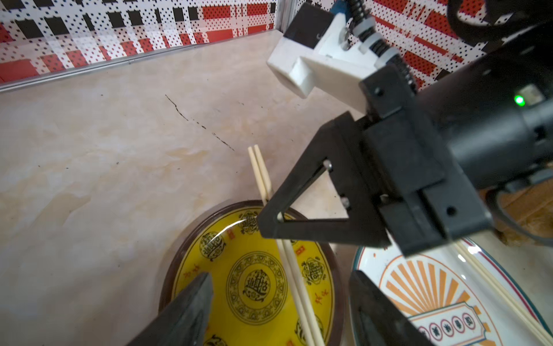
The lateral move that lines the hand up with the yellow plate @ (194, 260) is 7.5 cm left.
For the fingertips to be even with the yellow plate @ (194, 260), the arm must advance 5.9 cm.
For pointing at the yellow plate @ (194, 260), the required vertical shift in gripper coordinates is down.
